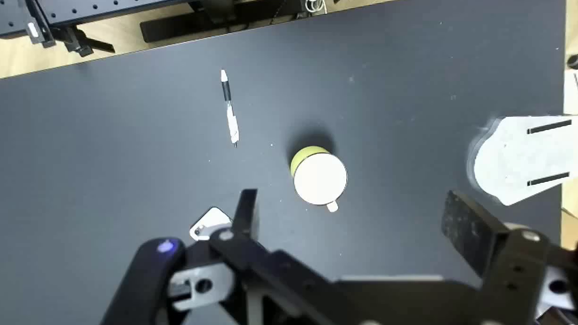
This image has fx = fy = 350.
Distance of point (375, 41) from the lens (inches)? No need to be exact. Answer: ~25 inches
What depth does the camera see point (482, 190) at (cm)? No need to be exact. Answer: ~74 centimeters
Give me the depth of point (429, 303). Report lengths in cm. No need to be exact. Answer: ~9 centimeters
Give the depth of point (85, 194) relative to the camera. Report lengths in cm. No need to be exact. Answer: ~64 centimeters
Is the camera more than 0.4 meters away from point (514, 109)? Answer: Yes
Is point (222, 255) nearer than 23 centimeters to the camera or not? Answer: Yes
